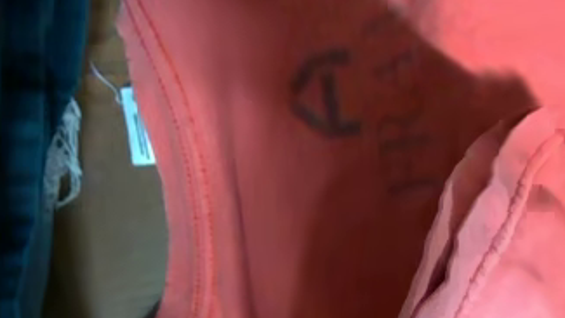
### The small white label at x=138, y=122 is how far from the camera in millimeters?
251 millimeters

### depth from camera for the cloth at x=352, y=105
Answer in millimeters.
245 millimeters

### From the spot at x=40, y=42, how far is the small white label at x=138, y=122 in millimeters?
54 millimeters

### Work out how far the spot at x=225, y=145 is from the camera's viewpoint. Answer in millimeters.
243 millimeters

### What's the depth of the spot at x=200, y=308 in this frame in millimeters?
245 millimeters

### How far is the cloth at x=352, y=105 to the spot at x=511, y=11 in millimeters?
82 millimeters

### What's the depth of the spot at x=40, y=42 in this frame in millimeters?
207 millimeters

